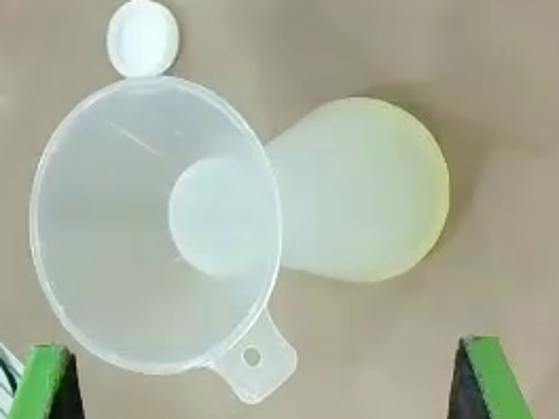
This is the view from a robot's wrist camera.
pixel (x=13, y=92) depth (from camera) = 0.57 m
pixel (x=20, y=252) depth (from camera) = 0.58 m
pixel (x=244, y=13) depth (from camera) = 0.47 m
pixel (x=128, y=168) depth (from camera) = 0.29 m
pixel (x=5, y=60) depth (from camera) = 0.57 m
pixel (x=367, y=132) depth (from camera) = 0.40 m
